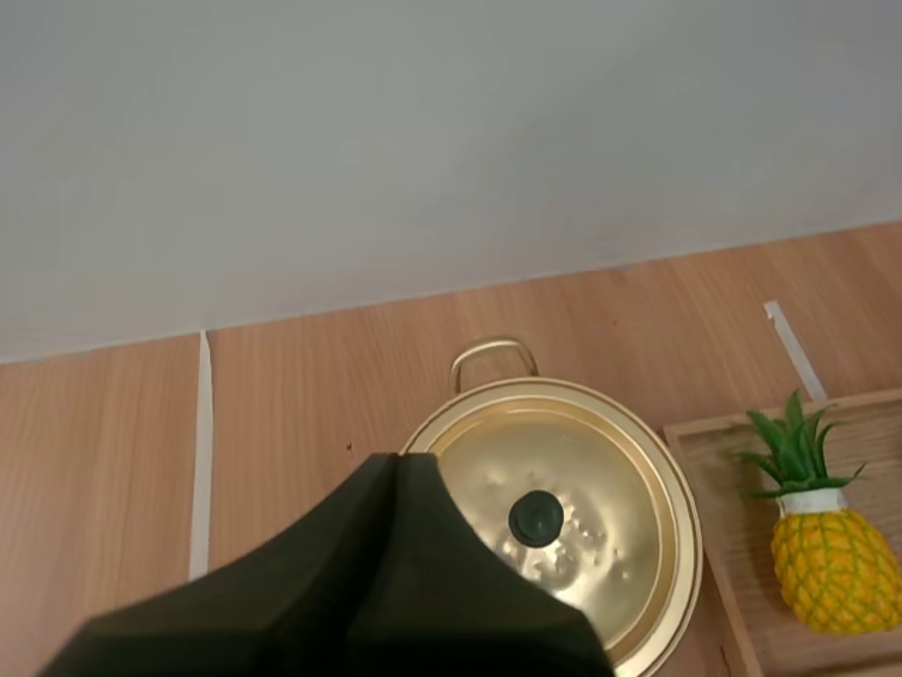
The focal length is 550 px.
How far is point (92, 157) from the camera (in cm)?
28.6
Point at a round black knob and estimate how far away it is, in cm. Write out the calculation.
Location: (537, 514)
Edges: (517, 499), (555, 537)
Size in pixels = √((555 − 517)² + (537 − 499)²) = 54 px
True size ≈ 2.7 cm
Depth = focal length × true size ÷ size in pixels = 550 × 2.7 ÷ 54 = 27.5 cm
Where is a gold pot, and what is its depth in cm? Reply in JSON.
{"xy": [555, 473], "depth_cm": 30.8}
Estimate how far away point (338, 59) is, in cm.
26.3
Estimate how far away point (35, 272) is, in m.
0.36
